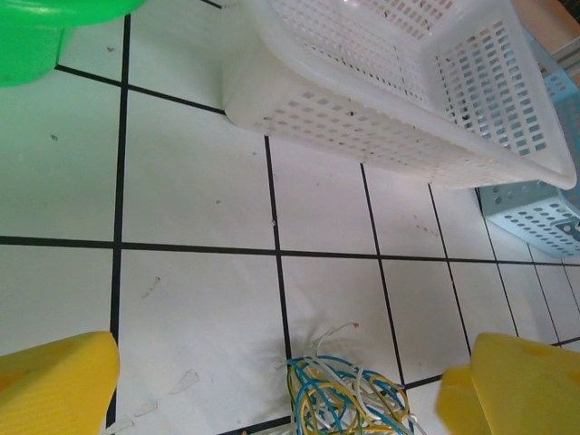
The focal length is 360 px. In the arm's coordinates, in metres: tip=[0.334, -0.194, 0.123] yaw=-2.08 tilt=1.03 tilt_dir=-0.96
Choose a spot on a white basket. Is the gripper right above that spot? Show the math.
White basket: pixel (426, 90)
Spot straight below the gripper: (159, 364)
Error right in the picture ≈ 0.270 m
Error up in the picture ≈ 0.313 m
Picture right, in the arm's axes = (cos(yaw), sin(yaw)) = (cos(-2.08), sin(-2.08)) = (-0.487, -0.873)
Picture up, in the arm's axes = (-sin(yaw), cos(yaw)) = (0.873, -0.487)
Move = error right × picture right + error up × picture up = 0.270 × (-0.487, -0.873) + 0.313 × (0.873, -0.487) = (0.142, -0.388) m
New position = tip + move = (0.334, -0.194) + (0.142, -0.388) = (0.476, -0.582) m
Distance to move = √(0.142² + (-0.388)²) = 0.413 m
Lined up (within 0.02 m)? 0.413 ≥ 0.02, so no
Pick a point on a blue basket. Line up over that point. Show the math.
Blue basket: pixel (538, 212)
Spot straight below the gripper: (159, 364)
Error right in the picture ≈ 0.369 m
Error up in the picture ≈ 0.159 m
Picture right, in the arm's axes = (cos(yaw), sin(yaw)) = (cos(-2.08), sin(-2.08)) = (-0.487, -0.873)
Picture up, in the arm's axes = (-sin(yaw), cos(yaw)) = (0.873, -0.487)
Move = error right × picture right + error up × picture up = 0.369 × (-0.487, -0.873) + 0.159 × (0.873, -0.487) = (-0.041, -0.400) m
New position = tip + move = (0.334, -0.194) + (-0.041, -0.400) = (0.293, -0.594) m
Distance to move = √((-0.041)² + (-0.400)²) = 0.402 m
Lined up to begin with (within 0.02 m)? 0.402 ≥ 0.02, so no
